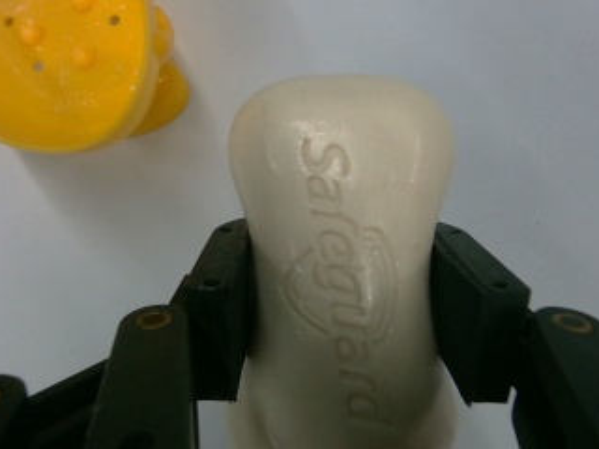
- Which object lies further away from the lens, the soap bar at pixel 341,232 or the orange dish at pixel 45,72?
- The orange dish, I'd say.
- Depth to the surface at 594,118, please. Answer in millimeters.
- Roughly 159mm.
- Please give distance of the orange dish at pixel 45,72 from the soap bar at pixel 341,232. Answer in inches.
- Roughly 4.6in in a straight line.
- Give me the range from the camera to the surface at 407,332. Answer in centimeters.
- Its depth is about 8.1cm.
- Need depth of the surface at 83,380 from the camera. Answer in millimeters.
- It's roughly 62mm from the lens.
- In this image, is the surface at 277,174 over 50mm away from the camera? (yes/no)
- yes
